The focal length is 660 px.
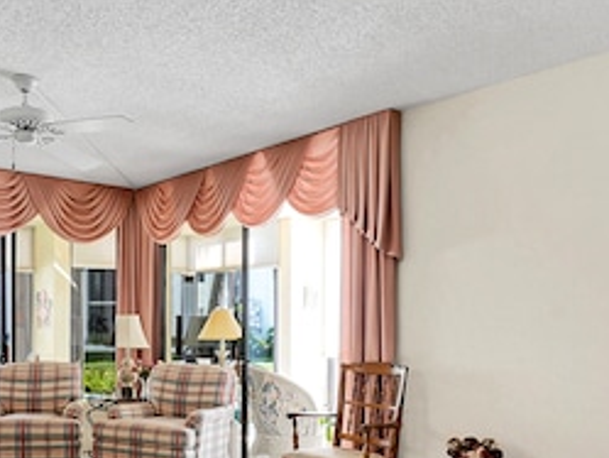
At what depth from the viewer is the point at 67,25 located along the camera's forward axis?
297 cm

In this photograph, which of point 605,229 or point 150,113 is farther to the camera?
point 150,113

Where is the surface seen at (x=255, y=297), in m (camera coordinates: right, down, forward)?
(-0.46, 0.63, 5.82)

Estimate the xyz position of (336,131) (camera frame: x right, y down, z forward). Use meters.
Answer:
(0.18, -0.63, 4.67)

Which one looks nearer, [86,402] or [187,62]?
[187,62]

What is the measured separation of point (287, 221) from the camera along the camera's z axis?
18.6ft

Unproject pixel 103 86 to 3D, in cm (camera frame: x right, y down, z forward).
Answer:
(-114, -77, 372)

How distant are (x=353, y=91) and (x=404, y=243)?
979 mm

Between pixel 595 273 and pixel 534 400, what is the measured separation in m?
0.72

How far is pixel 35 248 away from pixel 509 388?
5467 millimetres

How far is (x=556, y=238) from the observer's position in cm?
361

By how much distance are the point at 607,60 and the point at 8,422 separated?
4.34m

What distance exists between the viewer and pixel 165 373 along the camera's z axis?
5.28 metres

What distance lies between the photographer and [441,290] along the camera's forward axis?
13.3 feet

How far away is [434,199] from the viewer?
4.16m

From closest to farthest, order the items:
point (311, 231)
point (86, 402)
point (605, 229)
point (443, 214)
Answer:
point (605, 229) → point (443, 214) → point (86, 402) → point (311, 231)

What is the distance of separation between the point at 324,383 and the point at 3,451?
2.65 metres

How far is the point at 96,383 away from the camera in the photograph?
268 inches

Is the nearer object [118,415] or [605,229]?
[605,229]

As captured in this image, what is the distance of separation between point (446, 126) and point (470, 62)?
0.58 metres

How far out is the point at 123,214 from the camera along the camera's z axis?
6.42 m

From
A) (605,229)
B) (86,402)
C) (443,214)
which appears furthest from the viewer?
(86,402)

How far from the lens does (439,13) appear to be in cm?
305
